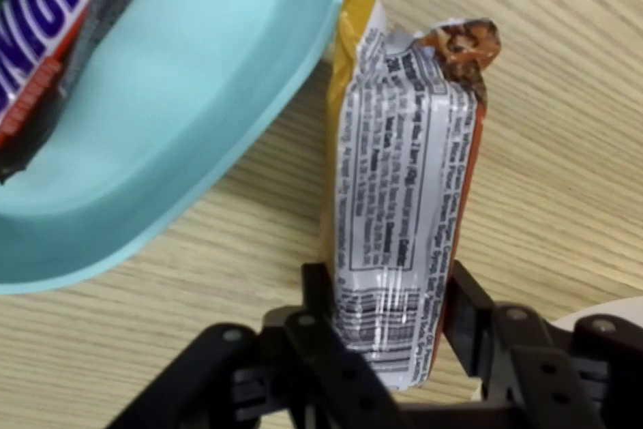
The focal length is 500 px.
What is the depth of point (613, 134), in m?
0.208
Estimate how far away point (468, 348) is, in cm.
13.9
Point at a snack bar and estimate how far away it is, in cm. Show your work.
Pixel: (396, 198)
Edges: (330, 182), (463, 209)
Span in the image = √((463 - 330)² + (209 - 182)²) = 136 px
Physical span ≈ 3.7 cm
Depth = focal length × physical span / span in the image = 500 × 3.7 / 136 = 13.6 cm
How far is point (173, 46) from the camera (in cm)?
16.5
